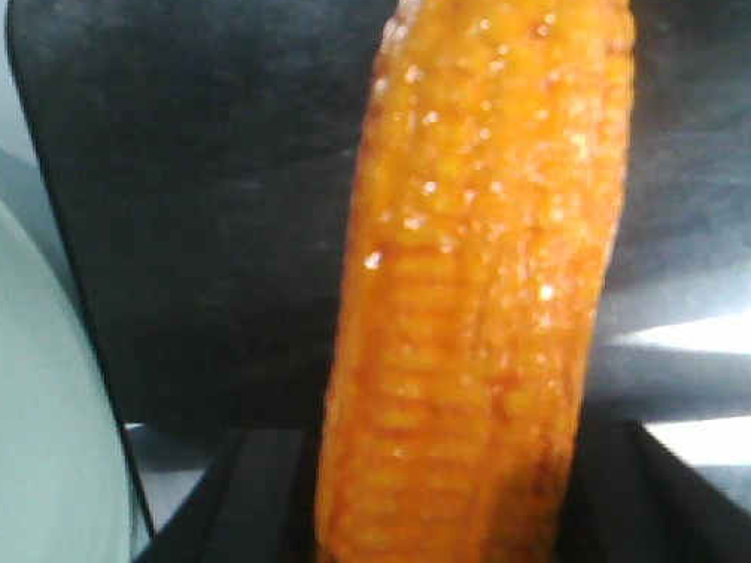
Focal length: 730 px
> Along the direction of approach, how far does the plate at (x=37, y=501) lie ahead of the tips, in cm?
Approx. 6.3 cm.
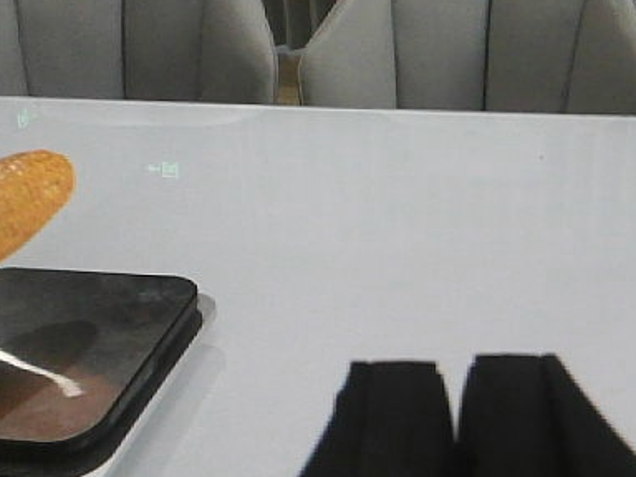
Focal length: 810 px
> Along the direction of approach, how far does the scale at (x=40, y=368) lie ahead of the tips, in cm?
Approx. 23.3 cm.
